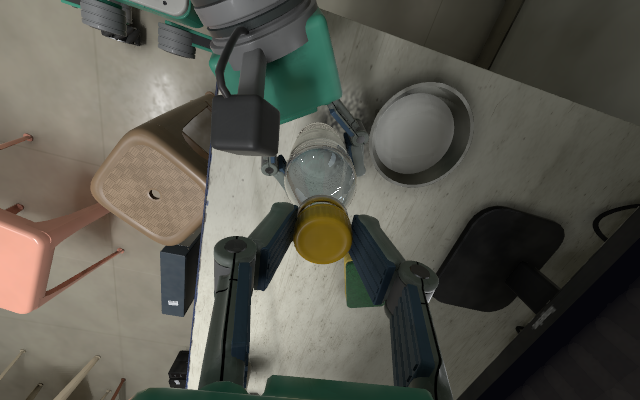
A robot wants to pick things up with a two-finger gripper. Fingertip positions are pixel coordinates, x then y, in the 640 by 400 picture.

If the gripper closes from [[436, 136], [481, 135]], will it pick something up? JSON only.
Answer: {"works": true}

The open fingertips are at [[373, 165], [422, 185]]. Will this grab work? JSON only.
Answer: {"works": false, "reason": "finger_hits_object"}

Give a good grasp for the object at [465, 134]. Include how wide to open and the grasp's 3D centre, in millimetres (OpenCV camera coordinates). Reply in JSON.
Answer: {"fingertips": [[432, 106], [449, 77]], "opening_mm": 35, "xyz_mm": [145, -129, 288]}

